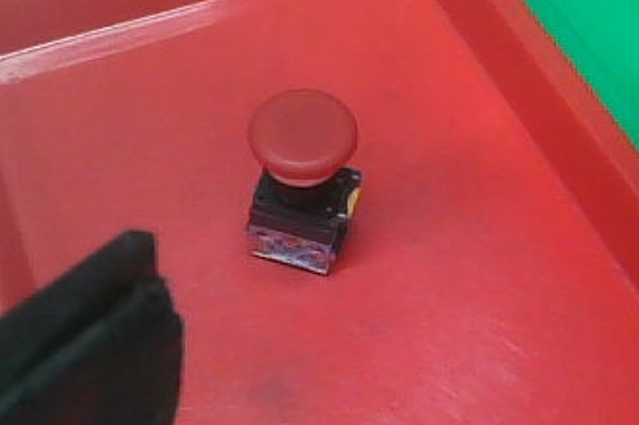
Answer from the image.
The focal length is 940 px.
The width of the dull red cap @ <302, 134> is 4 cm.
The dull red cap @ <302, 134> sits 33 cm from the camera.
